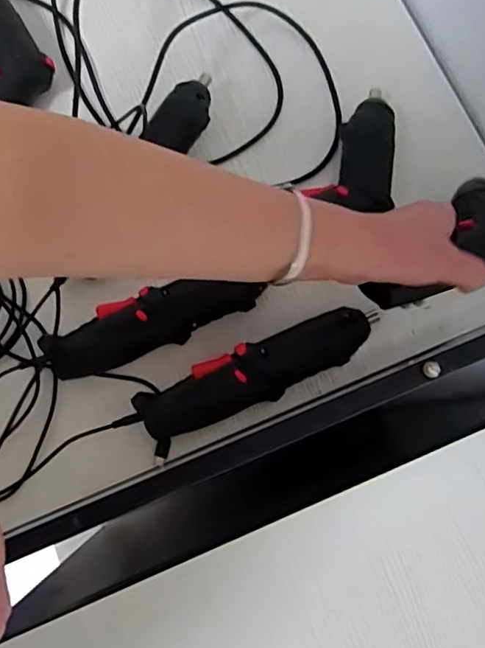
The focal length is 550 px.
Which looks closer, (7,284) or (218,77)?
(7,284)

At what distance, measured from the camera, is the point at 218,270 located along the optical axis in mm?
325

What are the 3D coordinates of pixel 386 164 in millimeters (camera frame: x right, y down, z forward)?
(126, -142, 495)

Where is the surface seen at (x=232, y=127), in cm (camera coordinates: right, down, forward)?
(-1.0, -18.4, 51.3)

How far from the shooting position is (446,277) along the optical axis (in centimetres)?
36.6

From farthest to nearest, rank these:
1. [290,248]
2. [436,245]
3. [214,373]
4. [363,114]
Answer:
1. [363,114]
2. [214,373]
3. [436,245]
4. [290,248]

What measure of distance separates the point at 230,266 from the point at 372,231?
0.299 feet

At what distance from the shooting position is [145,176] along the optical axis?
28.0cm

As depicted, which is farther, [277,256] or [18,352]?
[18,352]

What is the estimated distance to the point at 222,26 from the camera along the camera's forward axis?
53.3cm

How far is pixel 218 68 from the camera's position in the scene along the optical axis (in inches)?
20.83

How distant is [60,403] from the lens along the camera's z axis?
44.6 cm

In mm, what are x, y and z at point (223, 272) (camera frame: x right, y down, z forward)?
(-12, -31, 326)

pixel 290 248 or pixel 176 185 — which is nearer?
pixel 176 185

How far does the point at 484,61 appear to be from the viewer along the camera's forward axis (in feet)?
2.300

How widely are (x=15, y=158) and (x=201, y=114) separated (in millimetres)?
260

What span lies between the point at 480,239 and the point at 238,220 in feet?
0.661

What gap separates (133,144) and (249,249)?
0.088 meters

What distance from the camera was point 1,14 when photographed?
48.1cm

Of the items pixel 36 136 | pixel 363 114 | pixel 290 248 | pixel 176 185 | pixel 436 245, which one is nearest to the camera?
pixel 36 136

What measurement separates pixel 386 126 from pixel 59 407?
0.368 metres

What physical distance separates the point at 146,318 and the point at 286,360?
0.381 ft

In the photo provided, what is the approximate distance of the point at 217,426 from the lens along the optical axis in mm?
448
